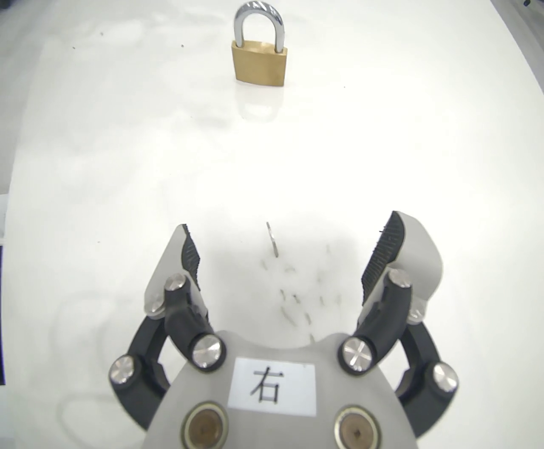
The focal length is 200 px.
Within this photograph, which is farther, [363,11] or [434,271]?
[363,11]

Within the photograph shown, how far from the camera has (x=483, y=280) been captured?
0.15m

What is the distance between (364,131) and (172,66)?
0.621 feet

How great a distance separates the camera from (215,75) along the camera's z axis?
184 millimetres

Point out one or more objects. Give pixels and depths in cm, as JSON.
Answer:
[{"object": "brass lock", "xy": [259, 64], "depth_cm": 16.6}, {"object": "small key", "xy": [272, 238], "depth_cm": 15.2}, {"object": "table", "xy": [106, 149], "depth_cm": 16.2}]

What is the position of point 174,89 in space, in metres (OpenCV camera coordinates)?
(-0.091, -0.113, 0.178)

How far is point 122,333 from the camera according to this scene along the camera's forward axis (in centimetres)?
13.2

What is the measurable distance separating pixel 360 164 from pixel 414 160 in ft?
0.17

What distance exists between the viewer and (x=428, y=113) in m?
0.19

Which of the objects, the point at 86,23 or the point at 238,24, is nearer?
the point at 238,24

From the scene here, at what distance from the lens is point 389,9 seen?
0.22 metres

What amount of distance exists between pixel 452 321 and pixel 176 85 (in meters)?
0.30

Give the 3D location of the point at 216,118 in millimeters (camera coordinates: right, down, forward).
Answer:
(-50, -82, 173)

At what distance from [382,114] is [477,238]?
135 millimetres

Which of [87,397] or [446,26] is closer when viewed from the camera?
[87,397]

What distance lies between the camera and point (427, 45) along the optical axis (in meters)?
0.21

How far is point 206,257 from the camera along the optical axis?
147 mm

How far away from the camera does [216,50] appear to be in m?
0.19
